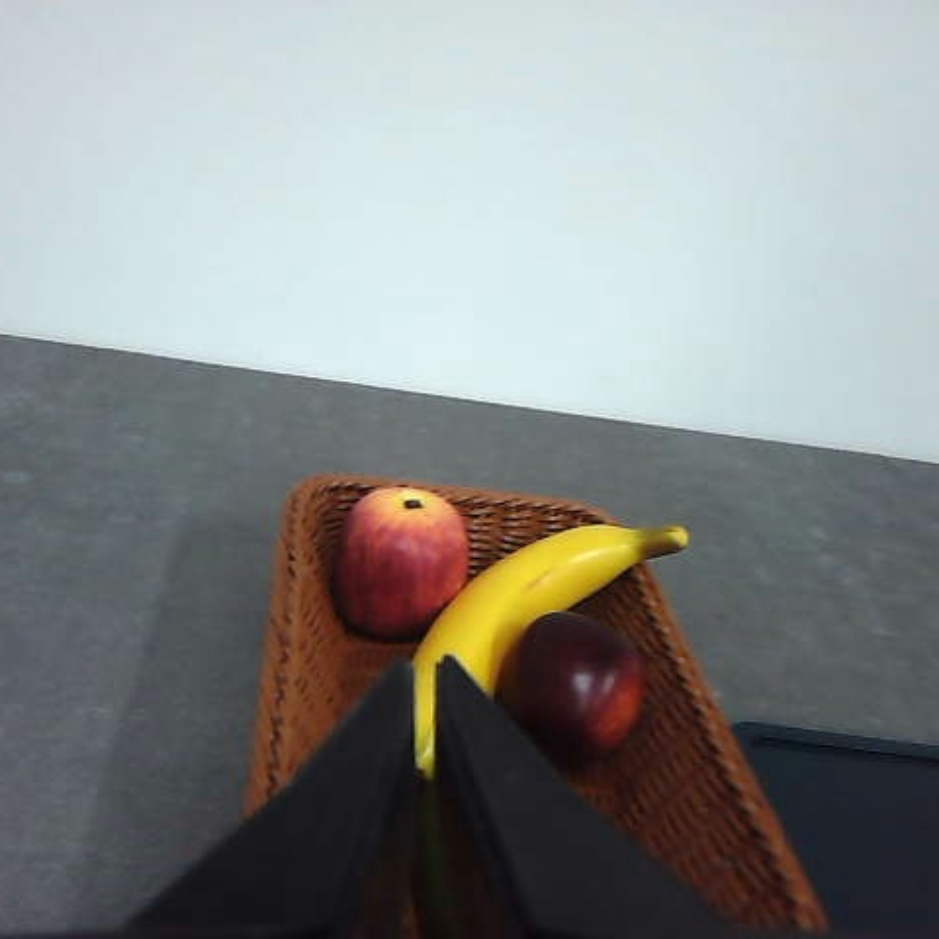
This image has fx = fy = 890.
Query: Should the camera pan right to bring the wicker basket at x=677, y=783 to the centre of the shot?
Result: Yes.
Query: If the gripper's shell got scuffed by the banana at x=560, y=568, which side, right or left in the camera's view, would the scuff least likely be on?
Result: Left.
